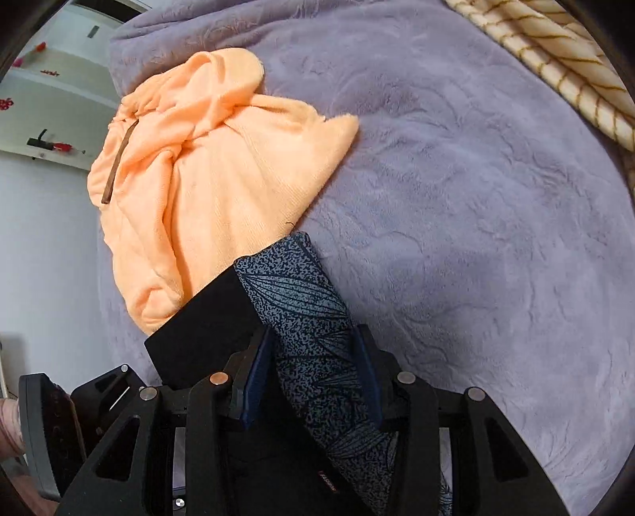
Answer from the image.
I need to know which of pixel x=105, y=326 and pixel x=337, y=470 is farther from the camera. Pixel x=105, y=326.
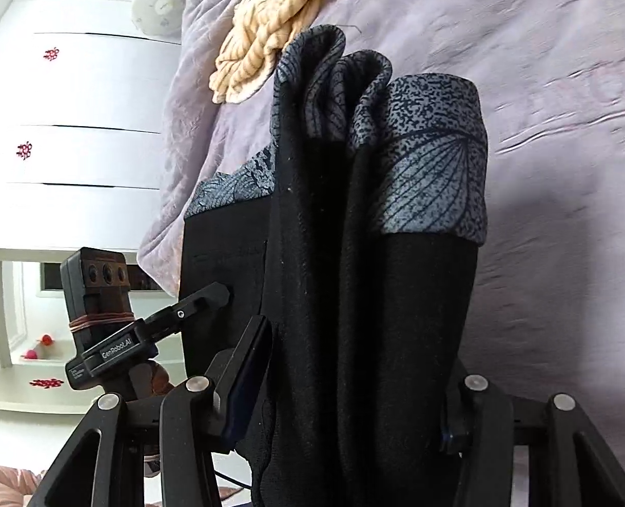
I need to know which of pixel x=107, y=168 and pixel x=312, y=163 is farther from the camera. Pixel x=107, y=168.
